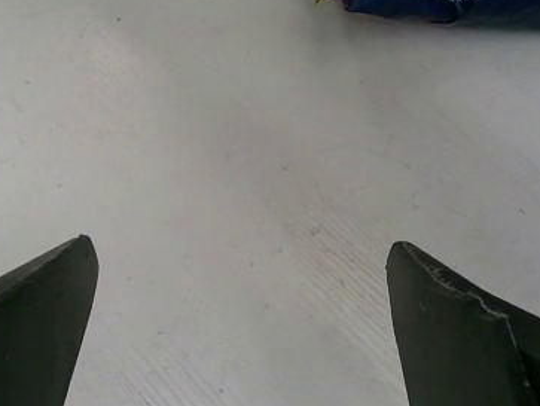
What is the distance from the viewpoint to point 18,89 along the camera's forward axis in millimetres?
357

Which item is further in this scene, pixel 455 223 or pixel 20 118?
pixel 20 118

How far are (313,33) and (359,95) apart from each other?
4.9 centimetres

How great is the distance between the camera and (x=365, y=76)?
34.1cm

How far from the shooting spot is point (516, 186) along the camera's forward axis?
32.1cm

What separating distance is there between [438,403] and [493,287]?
0.717ft

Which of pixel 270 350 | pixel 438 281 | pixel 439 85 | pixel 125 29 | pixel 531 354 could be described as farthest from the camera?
pixel 125 29

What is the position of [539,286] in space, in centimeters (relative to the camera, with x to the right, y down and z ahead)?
(14.2, 4.4, 30.9)

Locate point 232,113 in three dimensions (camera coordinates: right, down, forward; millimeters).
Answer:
(-22, -53, 343)

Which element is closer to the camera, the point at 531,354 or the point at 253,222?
the point at 531,354

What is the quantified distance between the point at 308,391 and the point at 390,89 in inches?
6.88

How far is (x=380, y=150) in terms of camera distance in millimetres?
331

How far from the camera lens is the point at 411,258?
13.3cm

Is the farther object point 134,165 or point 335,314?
point 134,165

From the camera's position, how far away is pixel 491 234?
31.6 cm

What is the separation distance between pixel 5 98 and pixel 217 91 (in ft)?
0.44

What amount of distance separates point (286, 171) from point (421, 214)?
7.9cm

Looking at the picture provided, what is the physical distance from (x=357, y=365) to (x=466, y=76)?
0.573ft

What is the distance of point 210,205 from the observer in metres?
0.33

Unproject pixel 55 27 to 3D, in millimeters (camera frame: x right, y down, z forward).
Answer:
(-136, -111, 364)

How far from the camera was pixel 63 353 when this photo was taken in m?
0.13

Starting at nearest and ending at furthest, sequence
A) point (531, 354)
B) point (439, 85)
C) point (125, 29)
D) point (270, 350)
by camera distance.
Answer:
point (531, 354)
point (270, 350)
point (439, 85)
point (125, 29)

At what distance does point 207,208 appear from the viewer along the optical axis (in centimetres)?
33.2
